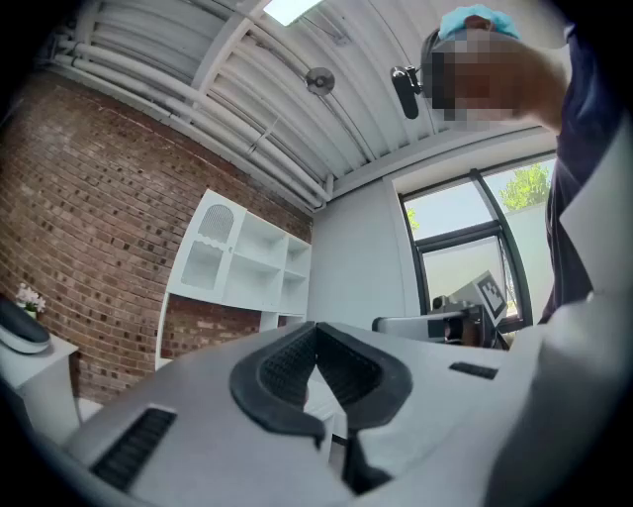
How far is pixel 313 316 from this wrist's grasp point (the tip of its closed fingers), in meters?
1.563

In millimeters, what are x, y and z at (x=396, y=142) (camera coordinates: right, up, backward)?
(872, 1204, -1298)

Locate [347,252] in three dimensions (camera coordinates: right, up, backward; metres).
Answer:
(0.328, 0.002, -1.538)

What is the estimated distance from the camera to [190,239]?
26.48 inches

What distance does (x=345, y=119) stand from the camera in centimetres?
113.0

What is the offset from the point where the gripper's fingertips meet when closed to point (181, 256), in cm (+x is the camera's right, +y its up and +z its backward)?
(-71.0, 2.8, -51.3)

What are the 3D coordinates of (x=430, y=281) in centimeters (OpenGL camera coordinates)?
(108.1, -27.9, -119.6)

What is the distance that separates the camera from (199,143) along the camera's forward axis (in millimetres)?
999

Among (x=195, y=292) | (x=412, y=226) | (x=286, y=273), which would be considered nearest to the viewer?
(x=195, y=292)

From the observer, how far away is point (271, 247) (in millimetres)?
1352

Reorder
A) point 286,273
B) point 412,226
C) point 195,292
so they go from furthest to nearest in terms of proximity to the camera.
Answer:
point 412,226, point 286,273, point 195,292

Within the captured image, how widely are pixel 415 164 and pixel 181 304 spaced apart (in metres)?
2.393

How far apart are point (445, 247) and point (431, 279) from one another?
13.80 inches

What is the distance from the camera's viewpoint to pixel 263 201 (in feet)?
4.935

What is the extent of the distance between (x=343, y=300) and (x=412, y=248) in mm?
831

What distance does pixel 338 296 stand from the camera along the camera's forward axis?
142.3cm

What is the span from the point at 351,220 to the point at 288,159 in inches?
36.07

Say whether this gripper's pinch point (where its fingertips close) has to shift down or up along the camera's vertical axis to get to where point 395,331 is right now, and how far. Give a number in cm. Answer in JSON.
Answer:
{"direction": "down", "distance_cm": 3.7}

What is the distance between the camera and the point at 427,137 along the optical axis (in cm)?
113.3

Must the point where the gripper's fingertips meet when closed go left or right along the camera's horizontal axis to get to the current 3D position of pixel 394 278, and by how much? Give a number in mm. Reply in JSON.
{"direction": "right", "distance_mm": 637}

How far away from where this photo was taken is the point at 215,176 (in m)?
1.117

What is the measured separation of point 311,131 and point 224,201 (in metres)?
1.151

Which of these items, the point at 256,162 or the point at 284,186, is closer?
the point at 256,162

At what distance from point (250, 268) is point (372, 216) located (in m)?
1.280

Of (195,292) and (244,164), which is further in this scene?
(244,164)

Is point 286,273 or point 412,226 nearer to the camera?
point 286,273

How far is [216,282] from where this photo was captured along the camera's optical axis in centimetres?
73.9
